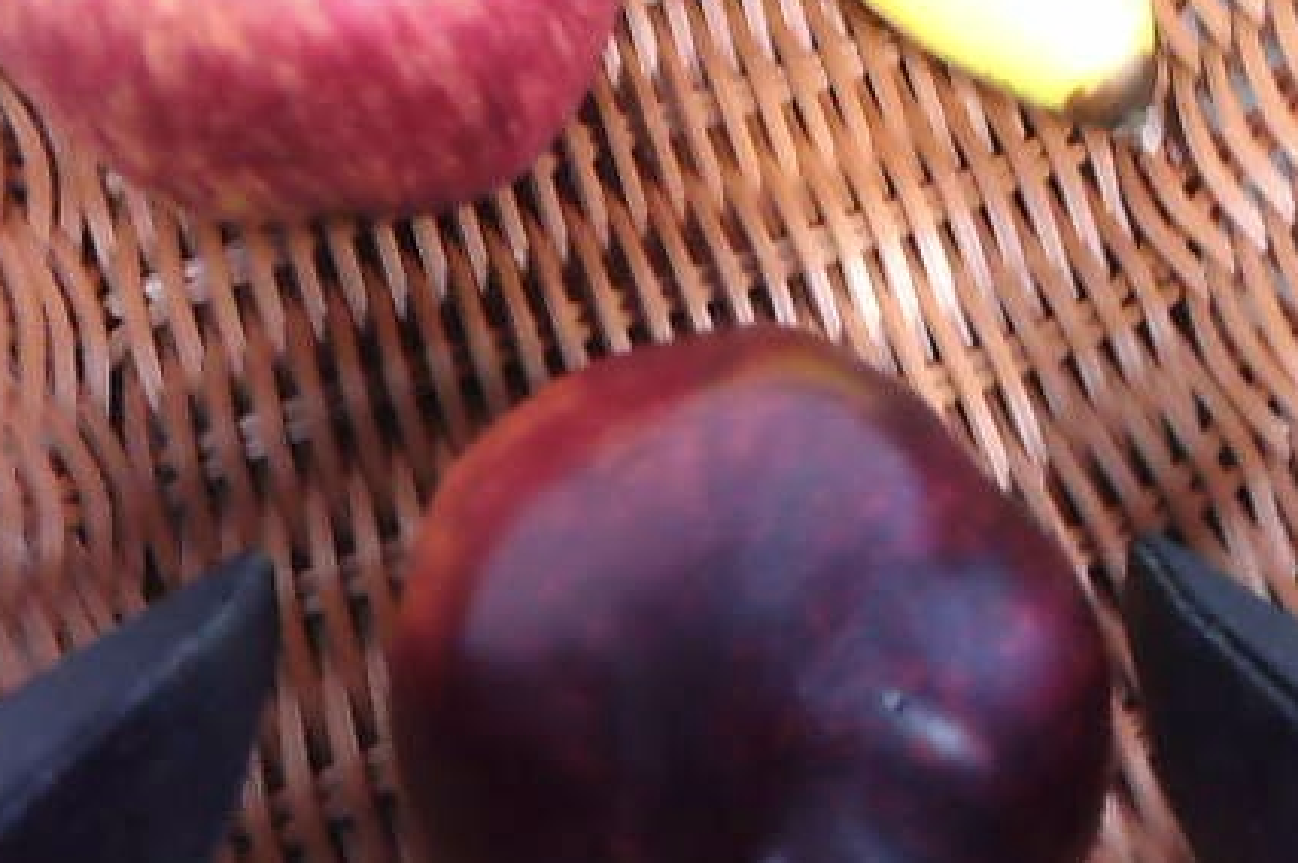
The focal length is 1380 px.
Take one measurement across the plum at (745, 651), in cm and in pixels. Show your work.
Physical size: about 6.1 cm
Endpoints: (390, 651), (1108, 651)
Apparent size = 1108 - 390 = 718 px
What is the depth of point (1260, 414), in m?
0.168
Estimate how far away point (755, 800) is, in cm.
9.9
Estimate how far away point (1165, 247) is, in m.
0.175
